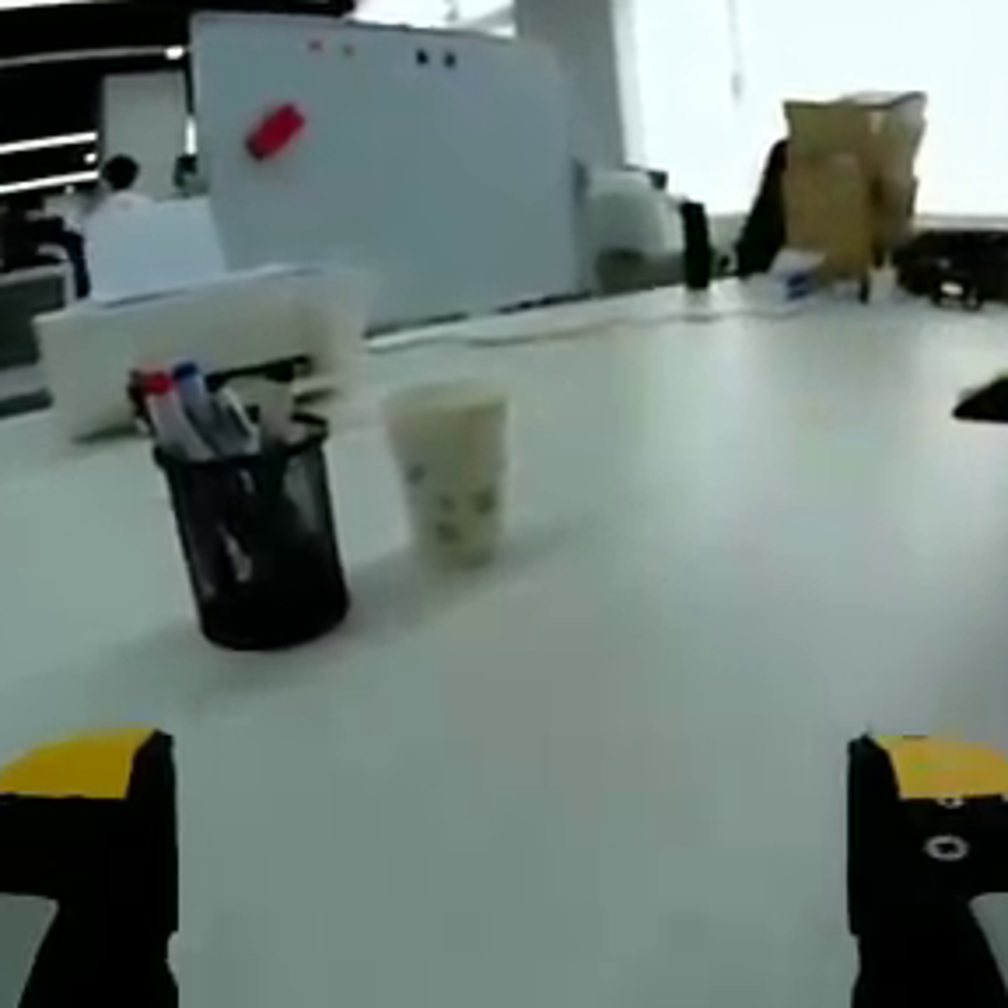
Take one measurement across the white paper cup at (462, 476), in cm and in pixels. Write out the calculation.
Actual span ≈ 5.8 cm
Opposite edges: (400, 476), (505, 476)
Apparent span = 505 - 400 = 105 px
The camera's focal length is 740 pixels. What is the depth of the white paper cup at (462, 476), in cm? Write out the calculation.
Depth = focal length * actual span / apparent span = 740 * 5.8 / 105 = 40.9 cm
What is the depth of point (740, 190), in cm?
267.3
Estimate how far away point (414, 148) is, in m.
1.380
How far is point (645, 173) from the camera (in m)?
2.521
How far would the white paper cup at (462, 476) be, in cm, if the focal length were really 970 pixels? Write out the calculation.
Depth = focal length * actual span / apparent span = 970 * 5.8 / 105 = 53.6 cm
